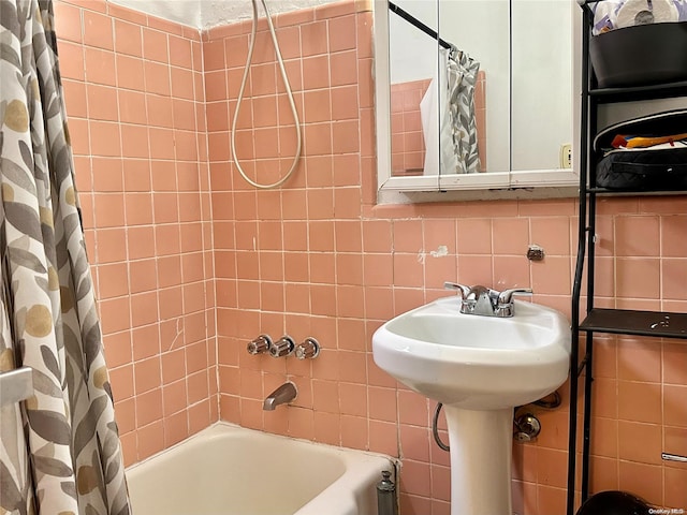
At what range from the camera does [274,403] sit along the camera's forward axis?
1.81m

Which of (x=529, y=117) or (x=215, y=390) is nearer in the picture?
(x=529, y=117)

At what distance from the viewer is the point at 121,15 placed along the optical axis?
175 centimetres

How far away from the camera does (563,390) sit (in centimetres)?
158

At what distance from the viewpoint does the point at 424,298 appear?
68.3 inches

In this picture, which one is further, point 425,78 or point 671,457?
point 425,78

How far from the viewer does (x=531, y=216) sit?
5.18 ft

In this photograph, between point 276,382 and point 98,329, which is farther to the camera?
point 276,382

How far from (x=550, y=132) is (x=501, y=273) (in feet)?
1.20

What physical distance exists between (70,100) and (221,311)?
0.79m

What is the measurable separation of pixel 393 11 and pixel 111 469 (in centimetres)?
131

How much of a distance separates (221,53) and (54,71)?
43.4 inches

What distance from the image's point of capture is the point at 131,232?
70.9 inches

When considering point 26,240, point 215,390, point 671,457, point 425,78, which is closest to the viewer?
point 26,240

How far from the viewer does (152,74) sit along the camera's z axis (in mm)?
1855

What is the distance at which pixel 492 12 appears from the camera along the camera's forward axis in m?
1.58

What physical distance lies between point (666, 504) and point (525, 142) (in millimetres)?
919

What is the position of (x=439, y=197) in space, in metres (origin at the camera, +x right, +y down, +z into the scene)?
(0.25, -0.16, 1.69)

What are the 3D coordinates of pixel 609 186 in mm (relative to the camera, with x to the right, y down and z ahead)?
(545, -147, 1312)

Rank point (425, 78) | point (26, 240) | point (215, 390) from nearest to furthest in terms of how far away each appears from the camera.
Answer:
point (26, 240) → point (425, 78) → point (215, 390)

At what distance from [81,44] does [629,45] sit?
1309mm

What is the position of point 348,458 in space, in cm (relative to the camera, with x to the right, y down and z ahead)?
(1, 57, 182)

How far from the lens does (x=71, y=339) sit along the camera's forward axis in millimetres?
979
